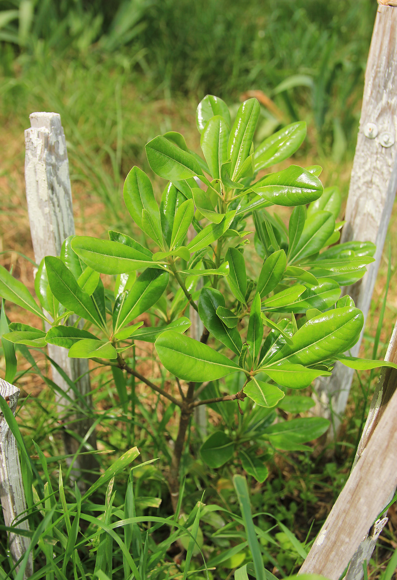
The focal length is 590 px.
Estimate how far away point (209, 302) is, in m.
0.48
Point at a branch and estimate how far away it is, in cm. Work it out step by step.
Location: (146, 381)
Edge pixels: (117, 360), (181, 406)
Size in the image = √((181 - 117)² + (406 - 360)²) = 79 px
Actual size ≈ 7.3 cm
Distance from the camera = focal length · actual size / size in the image = 590 · 7.3 / 79 = 54.5 cm
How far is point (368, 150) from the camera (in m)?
0.64
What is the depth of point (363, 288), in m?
0.69
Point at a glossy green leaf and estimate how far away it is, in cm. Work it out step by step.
Location: (323, 337)
Edge pixels: (273, 362), (363, 315)
Size in the image = √((363 - 273)² + (362 - 315)²) = 102 px
Actual size ≈ 7.7 cm
Distance from the camera = focal length · actual size / size in the image = 590 · 7.7 / 102 = 44.5 cm
